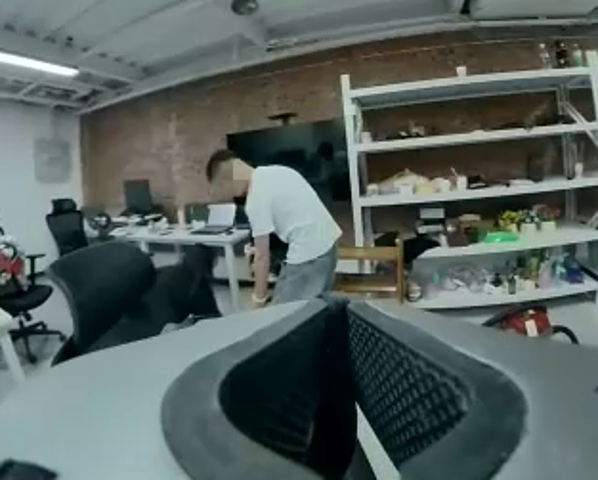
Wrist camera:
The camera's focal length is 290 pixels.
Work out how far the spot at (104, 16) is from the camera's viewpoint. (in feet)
approximately 6.4 ft
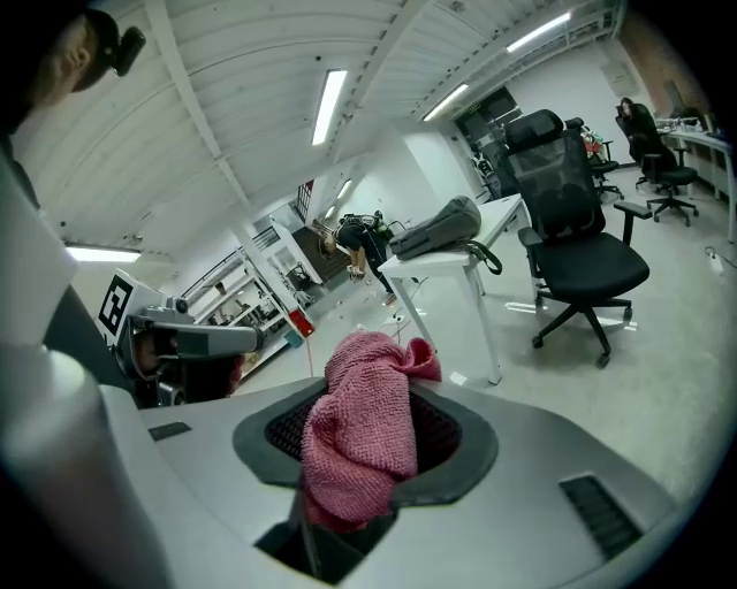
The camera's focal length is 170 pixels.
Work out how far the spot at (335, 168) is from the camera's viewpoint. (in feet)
approximately 11.6 ft
